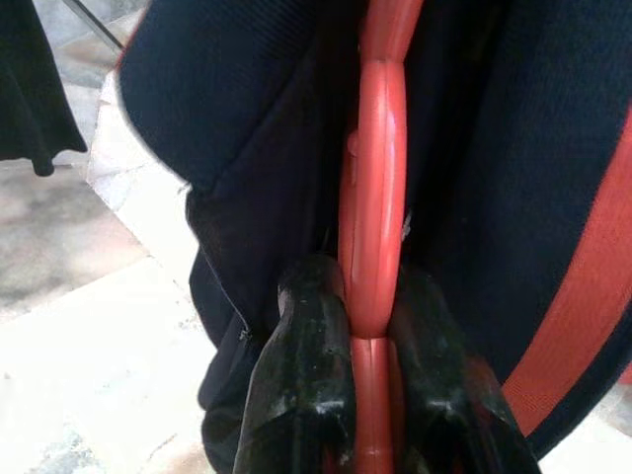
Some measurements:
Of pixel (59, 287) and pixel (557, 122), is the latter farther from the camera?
no
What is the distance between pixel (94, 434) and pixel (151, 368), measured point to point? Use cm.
13.5 centimeters
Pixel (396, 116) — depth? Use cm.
7.0 centimeters
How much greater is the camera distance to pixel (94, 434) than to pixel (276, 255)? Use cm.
59.2 centimeters
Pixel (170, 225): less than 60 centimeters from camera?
no
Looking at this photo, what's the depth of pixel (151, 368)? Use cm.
76.0 centimeters
